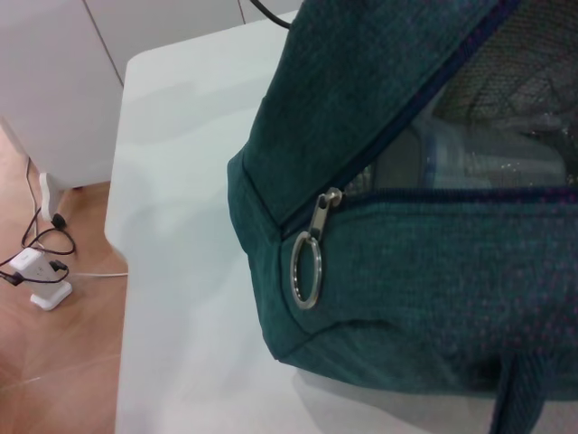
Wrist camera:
Question: Looking at this photo, what's the depth of the white adapter at (45, 293) in centimetres? Just the number.
Answer: 145.6

Question: Please estimate how far the white adapter at (45, 293) lies from the spot at pixel (26, 127). Use centimetres. Just the number.
Answer: 54.9

Question: Using depth, how far is the spot at pixel (201, 375) from the spot at pixel (199, 87) in centimetres? Just the number.
Answer: 39.4

Question: How far does the spot at pixel (40, 230) lie from the point of view of this shot in centimetres? Just the number.
Answer: 174.9

Question: How far does the camera sit from the spot at pixel (330, 155) in centimetres? Just the number.
Answer: 20.7

Question: Distance of the spot at pixel (201, 375) from the lens in centimetres? Just the number.
Answer: 34.5

